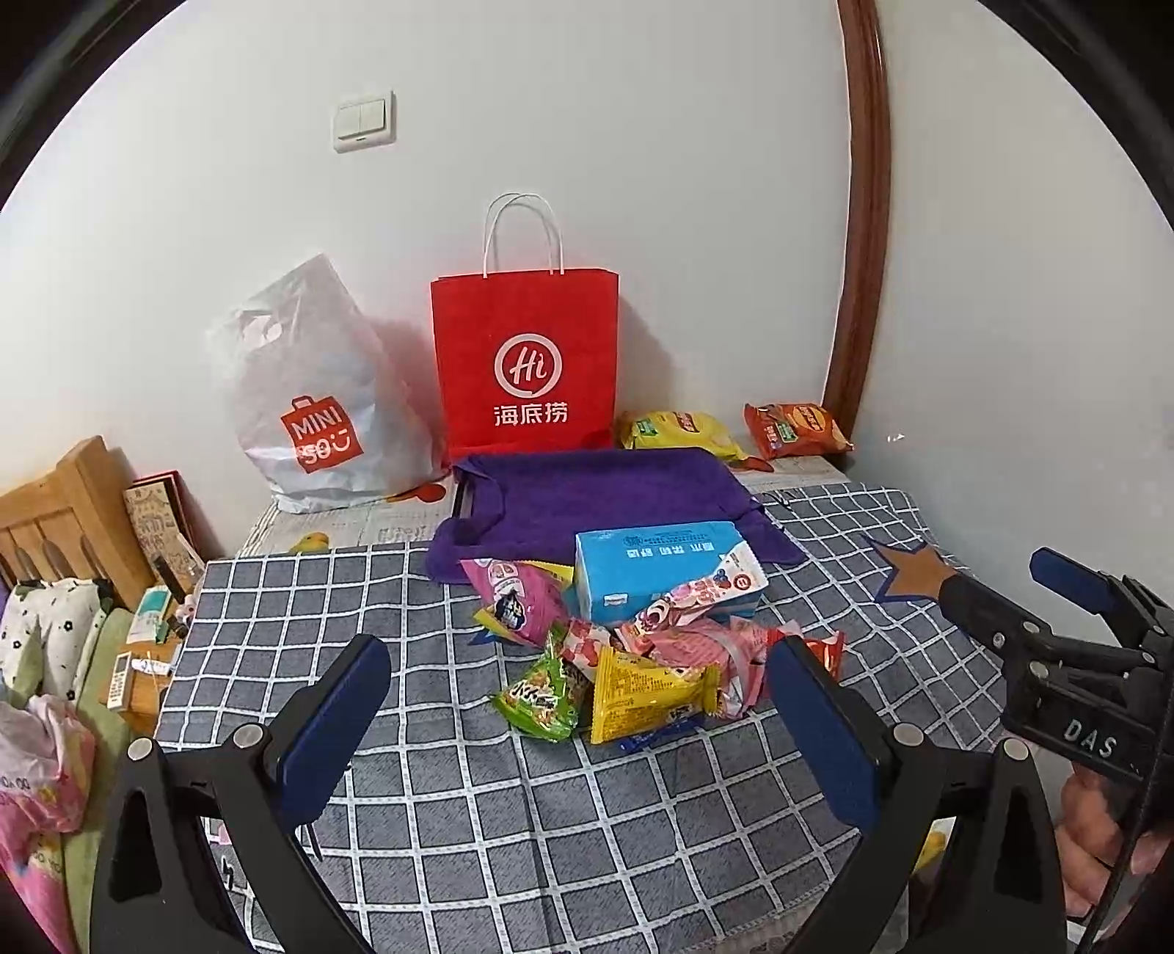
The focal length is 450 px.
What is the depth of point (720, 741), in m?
0.277
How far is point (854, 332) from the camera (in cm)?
66.1
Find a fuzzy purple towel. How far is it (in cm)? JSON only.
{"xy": [595, 492], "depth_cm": 57.3}
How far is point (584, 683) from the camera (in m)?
0.311
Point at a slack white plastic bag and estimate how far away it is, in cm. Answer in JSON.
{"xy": [316, 397], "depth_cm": 45.6}
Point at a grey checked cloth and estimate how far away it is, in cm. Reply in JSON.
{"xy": [514, 823], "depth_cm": 22.9}
